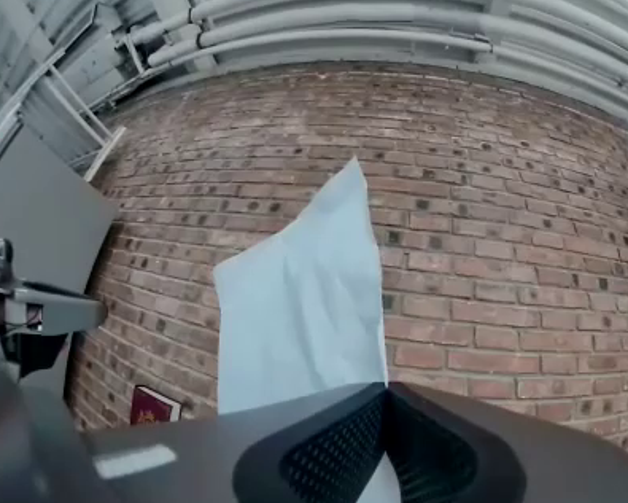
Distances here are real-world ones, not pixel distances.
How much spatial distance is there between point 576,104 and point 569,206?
31.95 inches

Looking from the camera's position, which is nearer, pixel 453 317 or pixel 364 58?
pixel 453 317

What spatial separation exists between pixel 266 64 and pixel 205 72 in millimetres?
470

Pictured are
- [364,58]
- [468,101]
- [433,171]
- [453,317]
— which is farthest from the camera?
[364,58]

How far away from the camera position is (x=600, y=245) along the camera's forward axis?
38.9cm

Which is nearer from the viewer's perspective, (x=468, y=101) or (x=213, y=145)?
(x=468, y=101)

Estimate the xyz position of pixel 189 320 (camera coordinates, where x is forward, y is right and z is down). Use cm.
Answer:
(66.9, -35.5, 18.6)

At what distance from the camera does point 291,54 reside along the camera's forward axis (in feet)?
3.919

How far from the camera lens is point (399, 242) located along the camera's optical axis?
585mm

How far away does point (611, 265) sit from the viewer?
0.355 meters

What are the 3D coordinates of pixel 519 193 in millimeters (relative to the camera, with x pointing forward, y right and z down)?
(540, 599, -191)

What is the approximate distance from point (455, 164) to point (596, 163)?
65.2 cm

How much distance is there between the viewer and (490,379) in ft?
1.267

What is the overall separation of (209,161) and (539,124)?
1339mm

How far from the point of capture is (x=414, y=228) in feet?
1.938

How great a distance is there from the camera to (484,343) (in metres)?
0.423

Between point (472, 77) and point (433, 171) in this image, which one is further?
point (472, 77)

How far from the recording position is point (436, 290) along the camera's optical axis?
50.8cm

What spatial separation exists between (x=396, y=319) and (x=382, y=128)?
660 millimetres

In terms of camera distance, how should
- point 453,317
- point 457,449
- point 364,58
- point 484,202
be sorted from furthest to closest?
point 364,58 > point 484,202 > point 453,317 > point 457,449

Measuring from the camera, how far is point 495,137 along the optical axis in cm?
65.0

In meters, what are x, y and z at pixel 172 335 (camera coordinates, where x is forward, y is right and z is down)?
(0.668, -0.417, 0.228)

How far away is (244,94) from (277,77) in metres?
0.192
